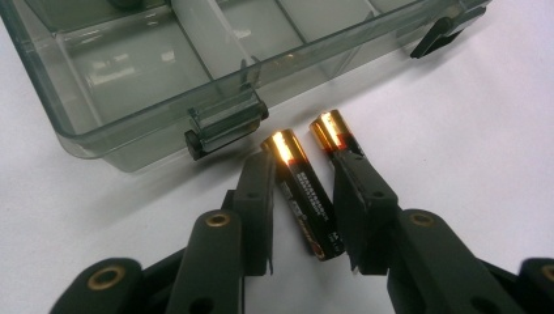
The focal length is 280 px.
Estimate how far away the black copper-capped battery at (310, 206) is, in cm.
9.9
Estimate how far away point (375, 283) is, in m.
0.112
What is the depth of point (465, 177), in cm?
13.5
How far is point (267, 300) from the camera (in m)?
0.102
